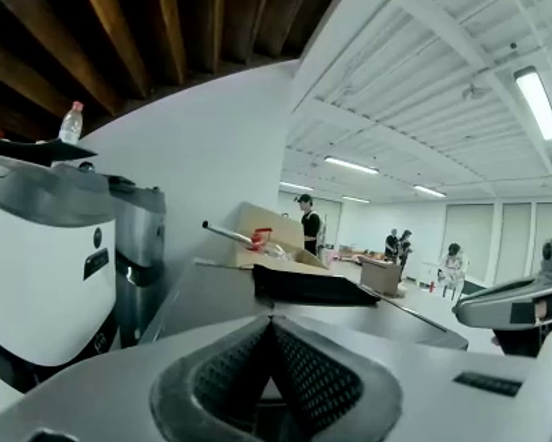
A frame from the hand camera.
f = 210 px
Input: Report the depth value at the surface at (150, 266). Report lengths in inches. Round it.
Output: The camera is 38 inches from the surface at (150, 266).
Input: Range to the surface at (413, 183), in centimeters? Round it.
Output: The depth is 453 centimeters.
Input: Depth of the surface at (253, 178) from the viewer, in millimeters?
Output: Somewhere near 1621 millimeters.
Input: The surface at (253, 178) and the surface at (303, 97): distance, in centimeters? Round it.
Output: I'd say 112 centimeters.
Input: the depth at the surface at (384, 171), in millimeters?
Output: It's roughly 4167 millimeters from the lens.
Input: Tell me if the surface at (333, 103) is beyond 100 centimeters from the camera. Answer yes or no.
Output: yes
